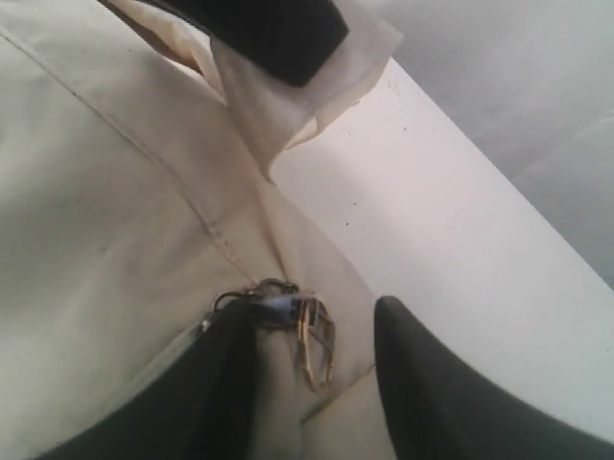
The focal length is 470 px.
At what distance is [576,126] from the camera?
0.53m

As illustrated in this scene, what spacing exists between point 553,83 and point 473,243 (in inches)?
8.35

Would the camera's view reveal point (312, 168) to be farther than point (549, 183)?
No

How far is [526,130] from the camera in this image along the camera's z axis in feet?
1.87

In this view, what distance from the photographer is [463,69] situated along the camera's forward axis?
57.2cm

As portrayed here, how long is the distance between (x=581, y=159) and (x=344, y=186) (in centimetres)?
31.3

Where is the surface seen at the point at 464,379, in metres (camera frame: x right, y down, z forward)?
(0.027, 0.029, 0.080)

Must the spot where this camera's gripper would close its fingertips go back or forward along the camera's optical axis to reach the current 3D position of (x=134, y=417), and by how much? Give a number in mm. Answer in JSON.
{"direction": "back", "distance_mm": 46}

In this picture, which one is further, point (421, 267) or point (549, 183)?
point (549, 183)

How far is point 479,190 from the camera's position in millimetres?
504

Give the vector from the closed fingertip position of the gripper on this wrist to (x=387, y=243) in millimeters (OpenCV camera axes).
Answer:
(69, -4, 292)

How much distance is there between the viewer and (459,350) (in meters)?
0.39

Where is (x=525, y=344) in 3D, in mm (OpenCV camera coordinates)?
(198, 123, 432)

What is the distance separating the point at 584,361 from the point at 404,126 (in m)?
0.29

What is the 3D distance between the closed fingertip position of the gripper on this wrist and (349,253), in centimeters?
27.1

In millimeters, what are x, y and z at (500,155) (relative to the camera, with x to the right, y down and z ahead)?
(247, -68, 605)

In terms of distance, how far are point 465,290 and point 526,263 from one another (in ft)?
0.32

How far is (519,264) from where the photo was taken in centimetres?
47.8

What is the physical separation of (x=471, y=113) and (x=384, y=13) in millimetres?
165

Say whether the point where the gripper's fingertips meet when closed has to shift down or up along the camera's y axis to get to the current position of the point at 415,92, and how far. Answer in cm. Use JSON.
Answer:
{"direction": "up", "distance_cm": 16.5}

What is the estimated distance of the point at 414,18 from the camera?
1.877 ft

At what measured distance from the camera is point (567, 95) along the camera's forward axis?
0.52 metres

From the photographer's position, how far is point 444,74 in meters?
0.59

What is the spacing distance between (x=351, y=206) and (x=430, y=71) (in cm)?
27.7

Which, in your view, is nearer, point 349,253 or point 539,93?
point 349,253
